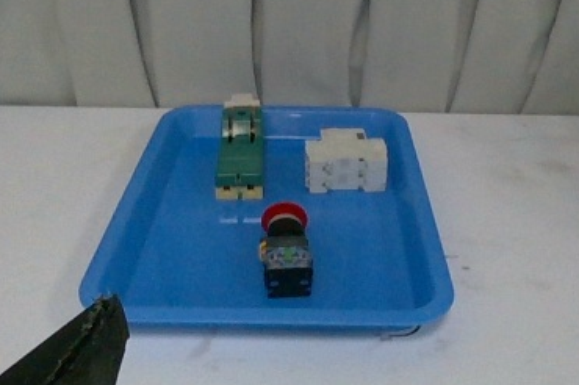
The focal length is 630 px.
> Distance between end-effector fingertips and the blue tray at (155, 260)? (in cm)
Approximately 43.7 cm.
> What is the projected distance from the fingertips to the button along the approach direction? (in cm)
About 30.7 cm.
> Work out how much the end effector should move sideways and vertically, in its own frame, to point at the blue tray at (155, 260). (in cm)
The gripper should go 13.6 cm left and 25.0 cm down.
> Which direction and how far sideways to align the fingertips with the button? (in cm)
Just about 2.5 cm left.
